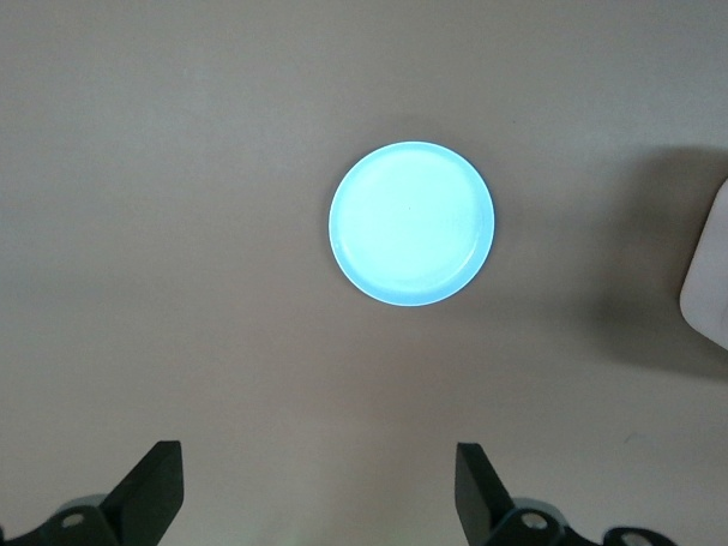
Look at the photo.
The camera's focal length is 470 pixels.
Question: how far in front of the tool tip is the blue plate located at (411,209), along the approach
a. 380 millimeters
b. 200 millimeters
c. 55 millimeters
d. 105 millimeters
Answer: a

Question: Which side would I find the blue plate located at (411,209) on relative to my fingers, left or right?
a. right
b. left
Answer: a

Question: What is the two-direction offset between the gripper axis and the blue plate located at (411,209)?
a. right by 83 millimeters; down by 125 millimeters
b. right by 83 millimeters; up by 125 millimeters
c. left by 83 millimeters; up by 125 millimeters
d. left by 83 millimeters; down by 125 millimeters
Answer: b

